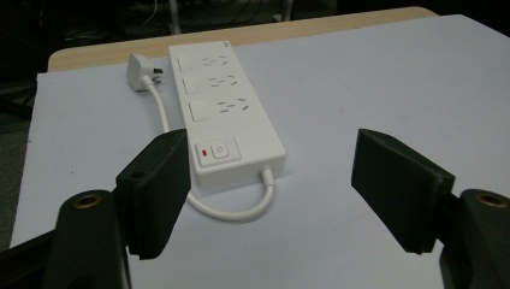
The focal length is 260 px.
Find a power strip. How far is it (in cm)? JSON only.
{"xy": [236, 147], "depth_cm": 24.1}
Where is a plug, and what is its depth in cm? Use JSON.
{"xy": [141, 66], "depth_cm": 29.8}
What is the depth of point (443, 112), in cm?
34.1
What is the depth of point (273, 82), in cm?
35.2
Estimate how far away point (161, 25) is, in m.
1.715
